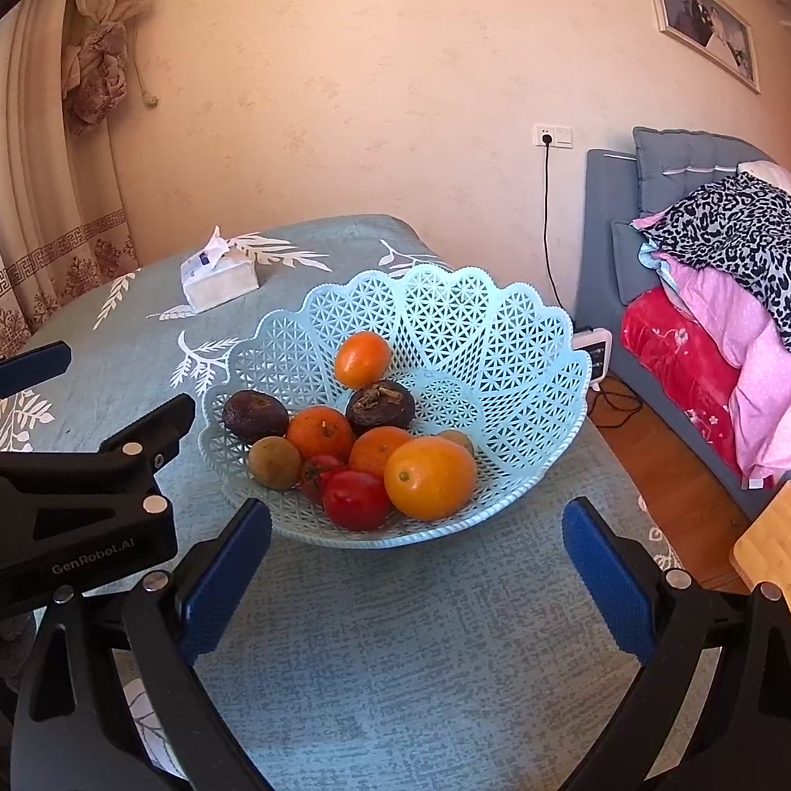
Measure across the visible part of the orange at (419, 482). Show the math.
Actual span ≈ 3.8 cm
Opposite edges: (388, 495), (473, 461)
Span in pixels = √((473 - 388)² + (495 - 461)²) = 92 px
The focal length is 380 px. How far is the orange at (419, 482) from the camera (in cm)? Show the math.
Distance from the camera = focal length · actual span / span in pixels = 380 · 3.8 / 92 = 15.7 cm
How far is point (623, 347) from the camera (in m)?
1.261
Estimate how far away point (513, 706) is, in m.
0.099
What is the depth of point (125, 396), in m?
0.290
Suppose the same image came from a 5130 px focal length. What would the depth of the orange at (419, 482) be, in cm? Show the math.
Distance from the camera = focal length · actual span / span in pixels = 5130 · 3.8 / 92 = 211.9 cm
